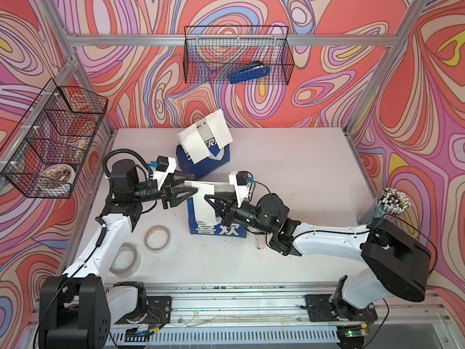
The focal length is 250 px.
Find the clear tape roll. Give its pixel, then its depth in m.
(126, 261), 0.835 m
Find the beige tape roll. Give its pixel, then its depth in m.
(157, 238), 0.890 m
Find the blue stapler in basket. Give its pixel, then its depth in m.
(256, 69), 0.903 m
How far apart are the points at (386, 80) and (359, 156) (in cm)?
35.6
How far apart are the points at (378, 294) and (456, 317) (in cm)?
41.7
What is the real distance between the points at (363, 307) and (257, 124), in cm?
84.0
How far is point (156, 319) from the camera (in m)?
0.728
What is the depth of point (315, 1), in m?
0.843
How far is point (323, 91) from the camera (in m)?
1.108
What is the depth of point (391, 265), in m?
0.440
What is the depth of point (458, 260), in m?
0.695
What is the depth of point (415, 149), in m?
0.839
